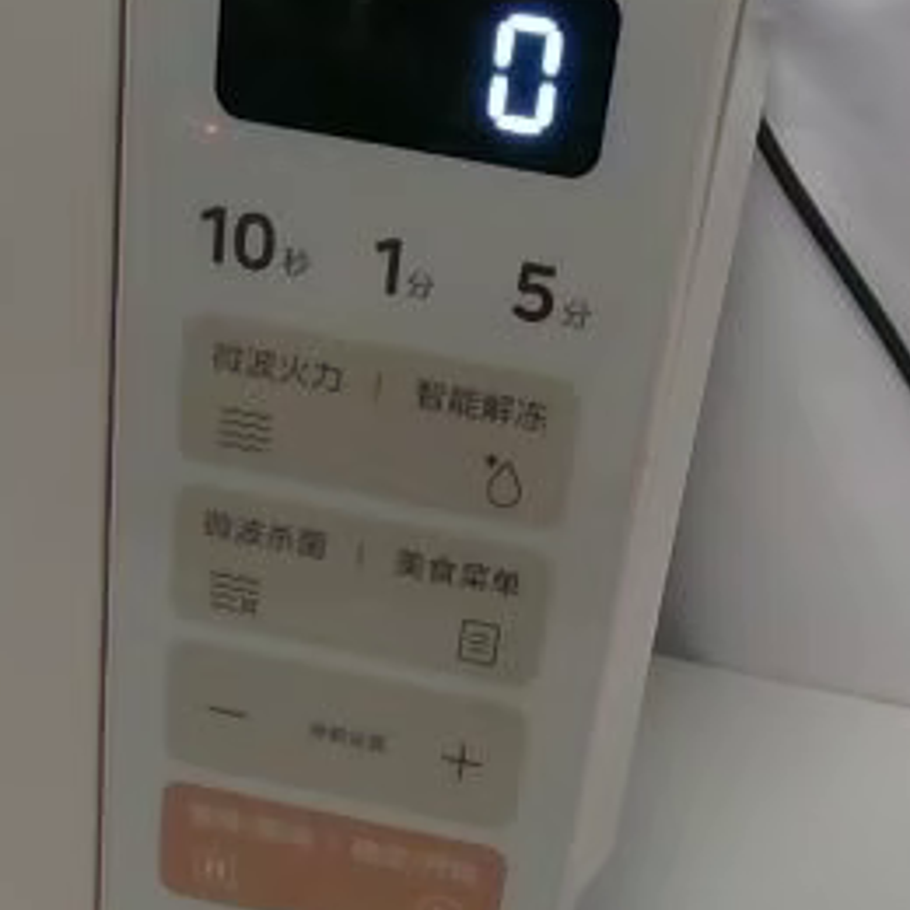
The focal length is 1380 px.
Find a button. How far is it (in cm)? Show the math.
Position in the image: (267, 719)
Edge pixels: (169, 697), (518, 771)
Apparent size = sqrt((518 - 169)^2 + (771 - 697)^2) = 357 px
True size ≈ 5.9 cm
Depth = focal length * true size / apparent size = 1380 * 5.9 / 357 = 22.8 cm
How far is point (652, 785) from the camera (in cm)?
43.3
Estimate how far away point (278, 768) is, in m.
0.231
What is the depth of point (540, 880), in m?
0.233
